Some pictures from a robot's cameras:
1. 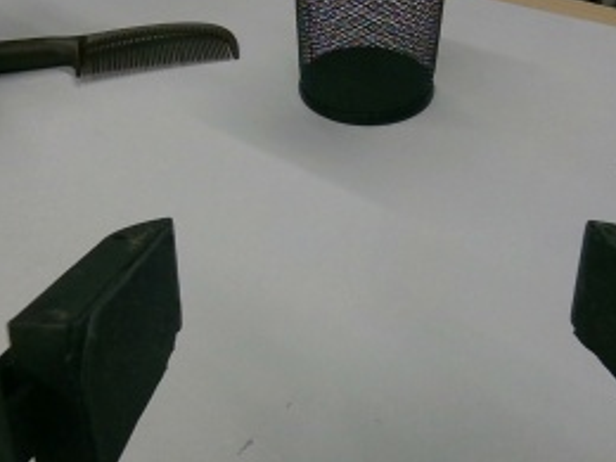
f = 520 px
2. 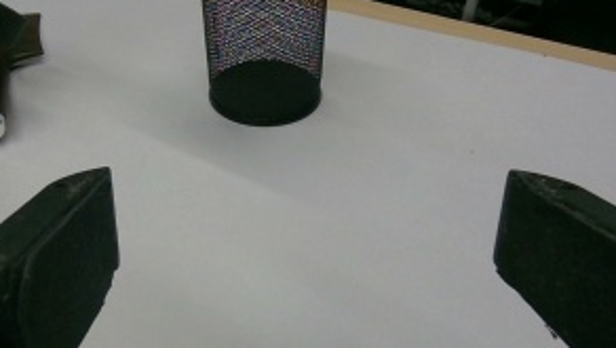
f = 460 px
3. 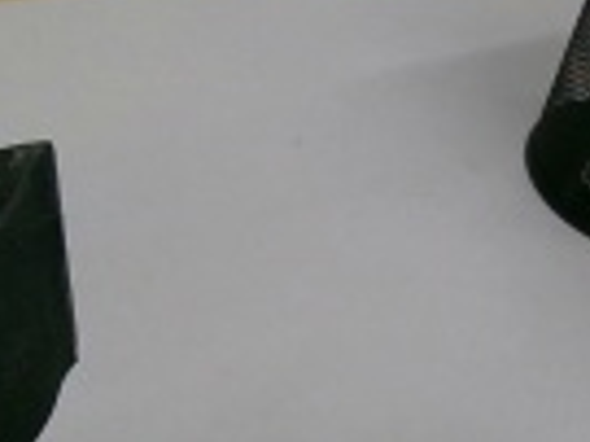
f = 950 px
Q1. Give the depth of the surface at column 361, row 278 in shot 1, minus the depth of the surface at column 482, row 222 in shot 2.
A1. -4.2 cm

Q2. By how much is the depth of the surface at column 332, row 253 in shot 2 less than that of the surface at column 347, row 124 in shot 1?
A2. 5.6 cm

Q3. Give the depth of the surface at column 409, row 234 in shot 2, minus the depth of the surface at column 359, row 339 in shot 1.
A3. 5.1 cm

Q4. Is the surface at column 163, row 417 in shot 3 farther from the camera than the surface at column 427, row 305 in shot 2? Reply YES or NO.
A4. YES

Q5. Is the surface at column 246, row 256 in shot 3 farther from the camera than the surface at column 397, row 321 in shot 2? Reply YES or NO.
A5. YES

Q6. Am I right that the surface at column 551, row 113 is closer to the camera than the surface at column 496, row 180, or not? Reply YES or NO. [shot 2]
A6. NO

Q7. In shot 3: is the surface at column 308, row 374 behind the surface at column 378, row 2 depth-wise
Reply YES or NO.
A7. NO

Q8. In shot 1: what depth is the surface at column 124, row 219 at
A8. 24.7 cm

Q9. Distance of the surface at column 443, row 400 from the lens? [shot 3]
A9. 27.2 cm

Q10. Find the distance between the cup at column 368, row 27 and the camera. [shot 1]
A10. 24.8 cm

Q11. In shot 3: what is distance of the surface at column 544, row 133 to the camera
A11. 33.6 cm

